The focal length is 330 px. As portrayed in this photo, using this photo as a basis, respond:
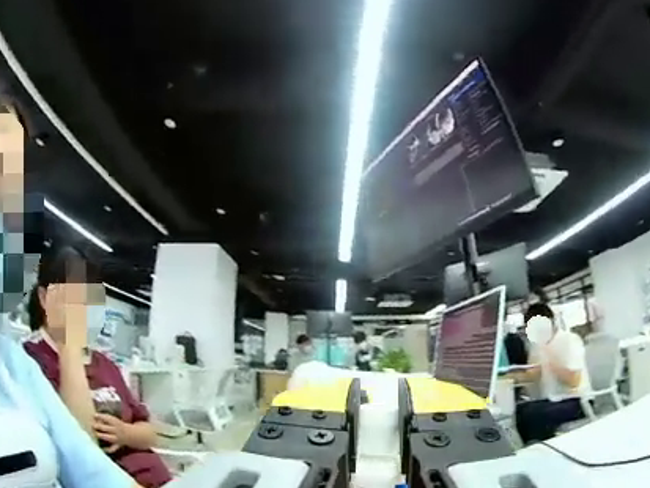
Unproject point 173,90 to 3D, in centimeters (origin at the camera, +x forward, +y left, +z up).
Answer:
(225.1, 125.3, 117.5)

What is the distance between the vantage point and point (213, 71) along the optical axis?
210.7cm

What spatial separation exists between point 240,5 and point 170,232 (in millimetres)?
3531

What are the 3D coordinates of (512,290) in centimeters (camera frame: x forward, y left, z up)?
(167.9, -106.3, -28.3)

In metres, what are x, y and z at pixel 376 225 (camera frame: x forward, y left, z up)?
(0.965, -0.152, 0.053)

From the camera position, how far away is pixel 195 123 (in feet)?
8.573

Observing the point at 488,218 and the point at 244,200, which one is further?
the point at 244,200

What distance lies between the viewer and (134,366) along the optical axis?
2425 mm

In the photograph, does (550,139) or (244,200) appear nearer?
(550,139)

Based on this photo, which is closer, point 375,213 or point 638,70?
point 375,213

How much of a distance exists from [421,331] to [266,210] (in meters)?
3.157

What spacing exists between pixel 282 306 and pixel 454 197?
516.7 centimetres

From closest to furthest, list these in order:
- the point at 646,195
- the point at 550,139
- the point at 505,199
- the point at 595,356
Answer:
the point at 505,199 → the point at 595,356 → the point at 550,139 → the point at 646,195

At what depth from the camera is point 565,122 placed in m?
2.204

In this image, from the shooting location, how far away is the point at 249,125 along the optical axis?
2654 mm

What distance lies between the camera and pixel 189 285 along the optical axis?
4.320m

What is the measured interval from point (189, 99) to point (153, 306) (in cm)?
296.7

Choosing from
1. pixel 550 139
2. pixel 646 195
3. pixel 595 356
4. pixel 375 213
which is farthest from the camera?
pixel 646 195

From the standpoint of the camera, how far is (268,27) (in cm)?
178.5

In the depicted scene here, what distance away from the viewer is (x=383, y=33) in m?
1.517

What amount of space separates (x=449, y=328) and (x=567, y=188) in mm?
3491

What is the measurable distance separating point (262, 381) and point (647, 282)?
649.2 centimetres

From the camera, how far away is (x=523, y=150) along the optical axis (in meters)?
0.507
